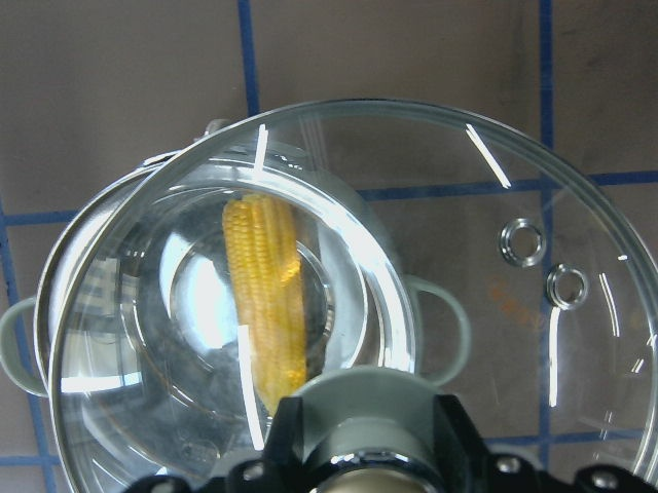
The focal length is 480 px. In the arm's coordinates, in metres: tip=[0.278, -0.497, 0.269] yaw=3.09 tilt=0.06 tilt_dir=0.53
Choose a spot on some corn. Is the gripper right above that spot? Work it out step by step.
Corn: pixel (257, 221)
Where the gripper would land: (367, 421)
Gap right in the image: about -0.060 m
Gap up in the image: about 0.060 m
Image right, in the arm's axes = (cos(yaw), sin(yaw)) = (cos(3.09), sin(3.09)) = (-0.999, 0.052)
Image up, in the arm's axes = (-sin(yaw), cos(yaw)) = (-0.052, -0.999)
Move = gap right * image right + gap up * image up = -0.060 * (-0.999, 0.052) + 0.060 * (-0.052, -0.999) = (0.057, -0.063) m
Goal = tip + move = (0.278, -0.497) + (0.057, -0.063) = (0.335, -0.560) m
Length of the move = sqrt(0.057^2 + (-0.063)^2) = 0.085 m
Lined up (within 0.02 m)? 0.085 >= 0.02, so no
